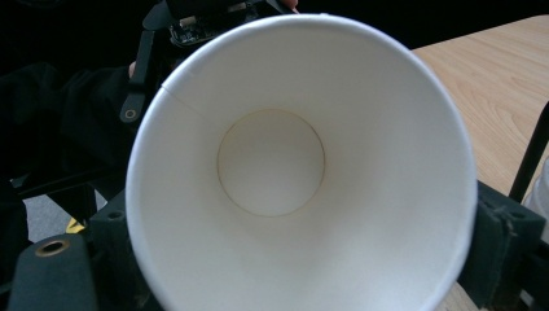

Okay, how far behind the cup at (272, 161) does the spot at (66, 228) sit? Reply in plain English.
Compared with the cup at (272, 161), the spot at (66, 228) is farther from the lens by 1.047 m.
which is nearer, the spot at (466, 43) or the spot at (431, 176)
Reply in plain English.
Measured from the camera, the closer of the spot at (466, 43) and the spot at (431, 176) is the spot at (431, 176).
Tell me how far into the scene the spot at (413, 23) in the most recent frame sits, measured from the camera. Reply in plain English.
The picture puts the spot at (413, 23) in the most recent frame at a depth of 1.104 m.
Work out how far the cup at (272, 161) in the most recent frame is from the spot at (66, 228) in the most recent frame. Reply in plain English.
Straight-line distance, the cup at (272, 161) in the most recent frame to the spot at (66, 228) in the most recent frame: 1.393 m.
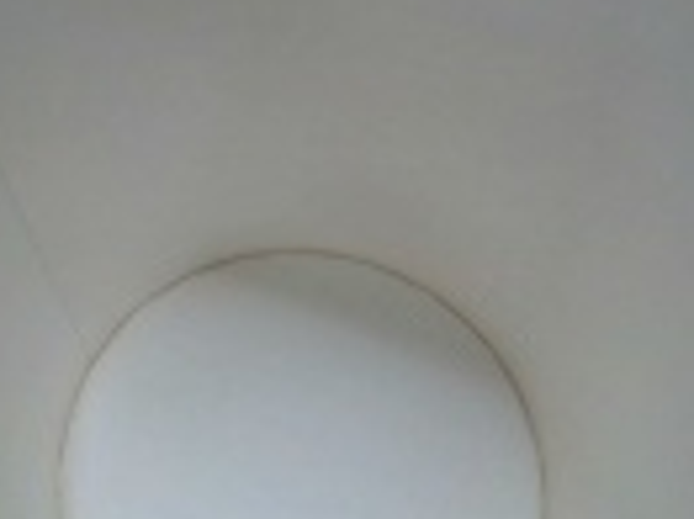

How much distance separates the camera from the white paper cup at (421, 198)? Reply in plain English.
By my estimate, the white paper cup at (421, 198) is 0.125 m from the camera.
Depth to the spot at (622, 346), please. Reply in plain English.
The camera's distance to the spot at (622, 346) comes out to 0.110 m.
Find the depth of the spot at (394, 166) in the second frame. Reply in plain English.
The depth of the spot at (394, 166) in the second frame is 0.122 m.
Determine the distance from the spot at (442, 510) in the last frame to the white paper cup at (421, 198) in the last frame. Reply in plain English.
The distance from the spot at (442, 510) in the last frame to the white paper cup at (421, 198) in the last frame is 0.033 m.
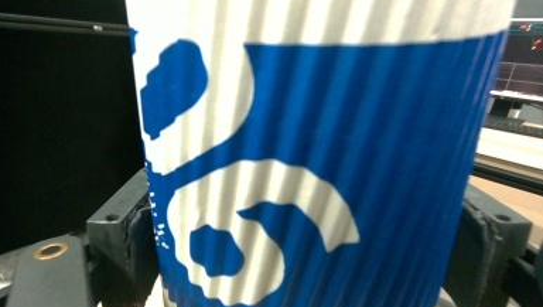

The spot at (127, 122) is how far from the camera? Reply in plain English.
The z-distance from the camera to the spot at (127, 122) is 1.299 m.
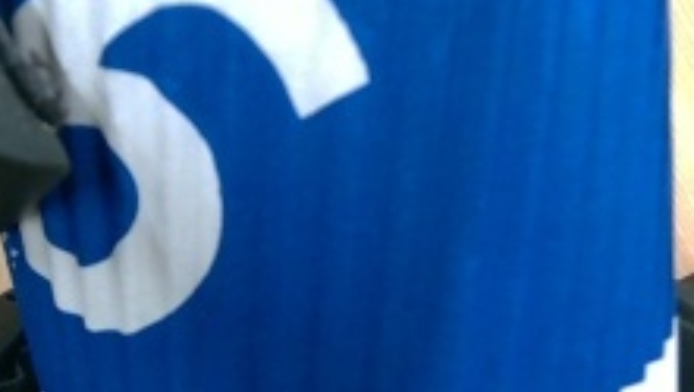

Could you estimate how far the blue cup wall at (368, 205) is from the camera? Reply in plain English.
By my estimate, the blue cup wall at (368, 205) is 0.047 m from the camera.
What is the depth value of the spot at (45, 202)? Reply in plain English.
In this image, the depth of the spot at (45, 202) is roughly 0.053 m.
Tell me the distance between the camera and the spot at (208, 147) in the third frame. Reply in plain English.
The spot at (208, 147) in the third frame has a depth from the camera of 0.048 m.
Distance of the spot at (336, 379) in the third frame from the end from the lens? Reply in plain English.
The distance between the lens and the spot at (336, 379) in the third frame from the end is 0.136 m.
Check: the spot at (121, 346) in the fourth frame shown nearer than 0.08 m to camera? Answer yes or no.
Yes
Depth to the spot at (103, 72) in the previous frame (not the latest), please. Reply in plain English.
By my estimate, the spot at (103, 72) in the previous frame (not the latest) is 1.158 m from the camera.
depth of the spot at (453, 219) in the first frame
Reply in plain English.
In camera coordinates, the spot at (453, 219) in the first frame has a depth of 0.067 m.
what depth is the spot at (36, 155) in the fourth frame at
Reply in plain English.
By my estimate, the spot at (36, 155) in the fourth frame is 0.052 m from the camera.
